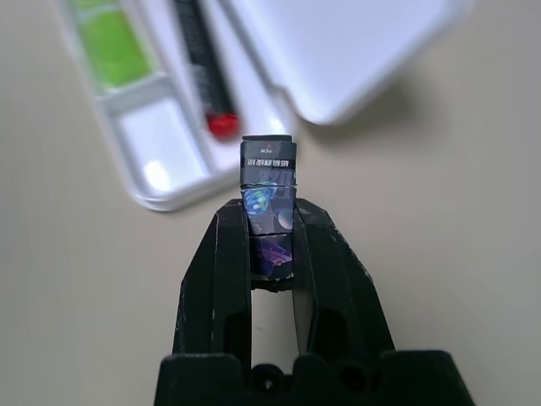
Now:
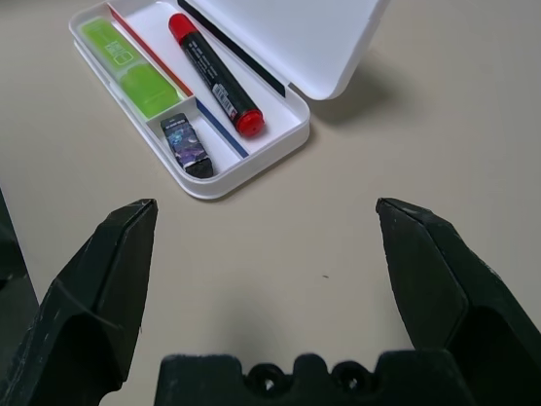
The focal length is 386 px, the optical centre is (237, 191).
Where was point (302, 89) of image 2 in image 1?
[295, 100]
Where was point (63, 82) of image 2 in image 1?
[19, 5]
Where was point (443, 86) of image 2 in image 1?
[461, 124]
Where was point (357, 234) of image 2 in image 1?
hidden
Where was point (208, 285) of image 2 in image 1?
[136, 312]
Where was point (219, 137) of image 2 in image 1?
[186, 133]
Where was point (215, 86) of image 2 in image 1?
[196, 67]
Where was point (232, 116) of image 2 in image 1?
[205, 114]
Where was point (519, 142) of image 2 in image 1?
[517, 220]
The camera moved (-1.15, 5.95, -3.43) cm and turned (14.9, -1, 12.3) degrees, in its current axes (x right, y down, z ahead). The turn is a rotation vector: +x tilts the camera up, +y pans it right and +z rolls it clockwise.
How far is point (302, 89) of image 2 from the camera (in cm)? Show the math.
Same point in image 1: (295, 100)
Lens distortion: small
Corrected for the turn = (295, 100) rotated by (-14.9, 1, -12.3) degrees = (290, 191)
Shift in y = 191 - 89 = 102 px
Pixels from centre = 191 - 191 = 0 px
Depth = (focal length * move down - pixels from centre * move ahead) / shift = (386 * 5.95 - 0 * (-3.43)) / 102 = (2296.7 - 0) / 102 = 2296.7 / 102 = 22.5 cm
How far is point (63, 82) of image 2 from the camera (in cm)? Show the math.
Same point in image 1: (19, 5)
Lens distortion: small
Corrected for the turn = (19, 5) rotated by (-14.9, 1, -12.3) degrees = (21, 162)
Shift in y = 162 - 82 = 80 px
Pixels from centre = 162 - 191 = -29 px
Depth = (focal length * move down - pixels from centre * move ahead) / shift = (386 * 5.95 - (-29) * (-3.43)) / 80 = (2296.7 - 99.47) / 80 = 2197.23 / 80 = 27.5 cm
